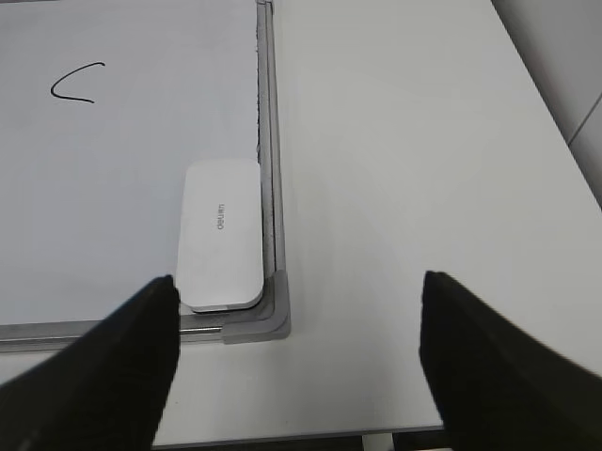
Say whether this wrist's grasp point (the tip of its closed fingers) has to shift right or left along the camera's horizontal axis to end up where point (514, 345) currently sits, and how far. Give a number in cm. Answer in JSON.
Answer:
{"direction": "right", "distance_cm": 4.0}

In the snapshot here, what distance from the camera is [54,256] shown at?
1.182ft

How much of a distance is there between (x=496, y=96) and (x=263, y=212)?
27.9 cm

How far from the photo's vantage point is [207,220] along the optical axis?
36.2 cm

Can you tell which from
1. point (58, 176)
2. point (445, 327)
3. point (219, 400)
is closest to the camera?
point (445, 327)

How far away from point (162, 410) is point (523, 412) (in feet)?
0.25

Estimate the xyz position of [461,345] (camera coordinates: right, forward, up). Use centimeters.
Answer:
(3.3, 9.6, -2.8)

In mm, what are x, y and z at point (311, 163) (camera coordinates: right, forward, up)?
(8, 426, 42)

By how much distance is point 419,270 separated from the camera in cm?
36.1

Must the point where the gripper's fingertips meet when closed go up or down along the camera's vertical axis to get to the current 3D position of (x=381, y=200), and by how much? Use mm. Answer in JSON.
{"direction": "up", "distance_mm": 32}

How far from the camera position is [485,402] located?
0.09 meters

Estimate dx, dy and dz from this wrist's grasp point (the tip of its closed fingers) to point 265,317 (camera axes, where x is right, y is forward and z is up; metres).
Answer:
(-0.025, 0.201, -0.050)

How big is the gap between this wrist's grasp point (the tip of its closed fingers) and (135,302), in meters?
0.04

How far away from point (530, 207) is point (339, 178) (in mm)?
165

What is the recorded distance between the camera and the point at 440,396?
0.11 metres

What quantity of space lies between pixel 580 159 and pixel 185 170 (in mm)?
380

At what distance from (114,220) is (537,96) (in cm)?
42.9

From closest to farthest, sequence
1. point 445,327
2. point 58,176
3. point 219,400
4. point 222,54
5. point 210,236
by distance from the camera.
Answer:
point 445,327
point 219,400
point 210,236
point 58,176
point 222,54

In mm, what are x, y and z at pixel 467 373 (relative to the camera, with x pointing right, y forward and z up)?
(33, 94, -33)

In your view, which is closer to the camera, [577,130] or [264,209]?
[264,209]

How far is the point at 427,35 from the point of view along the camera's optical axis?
1.776 feet

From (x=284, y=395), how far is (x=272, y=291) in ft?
0.23

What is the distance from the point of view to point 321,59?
20.20 inches

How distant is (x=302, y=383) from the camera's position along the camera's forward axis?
31.0 cm

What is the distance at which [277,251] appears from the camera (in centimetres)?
36.2

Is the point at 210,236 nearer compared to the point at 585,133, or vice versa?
the point at 210,236

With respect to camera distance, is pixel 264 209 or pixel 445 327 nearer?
pixel 445 327
